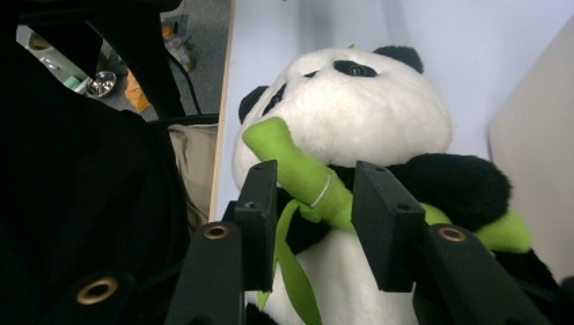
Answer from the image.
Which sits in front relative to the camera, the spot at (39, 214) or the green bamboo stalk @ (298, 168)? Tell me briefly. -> The green bamboo stalk @ (298, 168) is the nearer one.
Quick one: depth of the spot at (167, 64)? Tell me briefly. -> It's roughly 49.8cm from the lens.
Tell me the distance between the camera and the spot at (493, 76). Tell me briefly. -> The depth is 26.9cm.
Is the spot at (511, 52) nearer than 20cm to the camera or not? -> No.
